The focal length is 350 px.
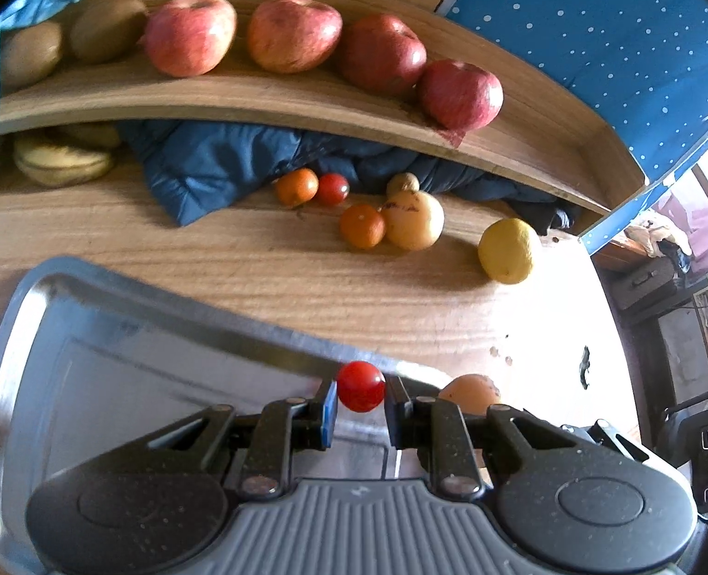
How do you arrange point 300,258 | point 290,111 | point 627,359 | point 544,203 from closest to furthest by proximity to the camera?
1. point 290,111
2. point 300,258
3. point 544,203
4. point 627,359

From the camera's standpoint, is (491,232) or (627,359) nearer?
(491,232)

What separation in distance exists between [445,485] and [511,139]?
334 mm

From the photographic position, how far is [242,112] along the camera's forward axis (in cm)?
18.8

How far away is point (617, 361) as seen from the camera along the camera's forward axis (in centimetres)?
32.3

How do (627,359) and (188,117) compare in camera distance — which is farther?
(627,359)

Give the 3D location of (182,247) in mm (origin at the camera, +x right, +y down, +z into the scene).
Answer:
(-110, -26, 201)

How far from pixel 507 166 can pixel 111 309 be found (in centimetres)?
31.5

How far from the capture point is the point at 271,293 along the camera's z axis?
211 millimetres

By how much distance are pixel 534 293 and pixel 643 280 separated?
1.983 meters

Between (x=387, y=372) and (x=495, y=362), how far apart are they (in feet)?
0.352

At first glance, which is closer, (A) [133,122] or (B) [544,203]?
(A) [133,122]

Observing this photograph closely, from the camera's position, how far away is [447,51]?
25.1cm

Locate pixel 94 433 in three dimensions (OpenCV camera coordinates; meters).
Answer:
(-0.141, 0.077, 0.133)

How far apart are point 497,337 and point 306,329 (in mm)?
158

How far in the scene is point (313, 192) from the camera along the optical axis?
235mm

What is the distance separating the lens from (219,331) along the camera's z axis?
0.175 metres

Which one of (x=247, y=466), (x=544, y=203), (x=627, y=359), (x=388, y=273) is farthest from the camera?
(x=627, y=359)

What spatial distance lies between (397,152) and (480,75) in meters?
0.093

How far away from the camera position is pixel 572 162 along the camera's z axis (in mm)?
345

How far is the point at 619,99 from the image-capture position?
0.294m

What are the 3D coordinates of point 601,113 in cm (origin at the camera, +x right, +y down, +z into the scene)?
(33.1, -24.1, 32.6)

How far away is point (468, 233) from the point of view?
305mm
